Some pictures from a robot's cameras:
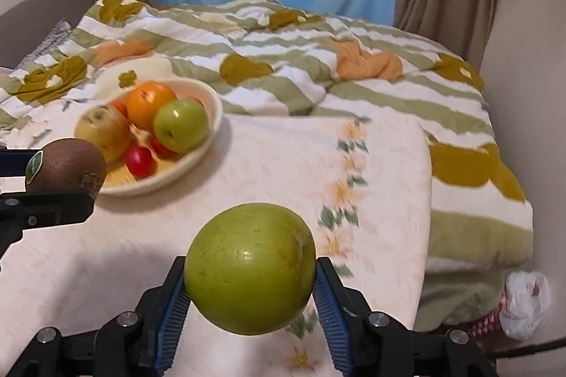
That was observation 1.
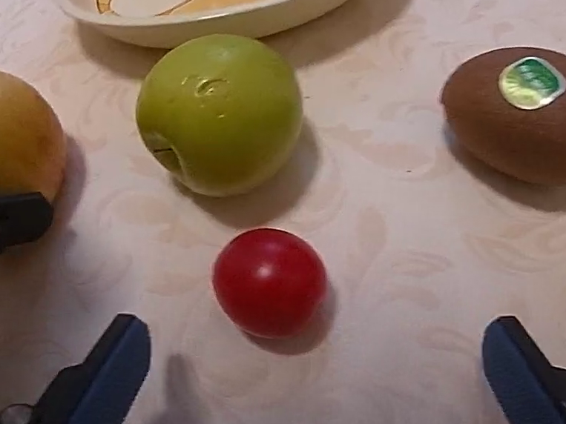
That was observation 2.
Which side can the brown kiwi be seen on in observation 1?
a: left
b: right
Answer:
a
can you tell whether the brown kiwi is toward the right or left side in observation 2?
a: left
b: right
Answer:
b
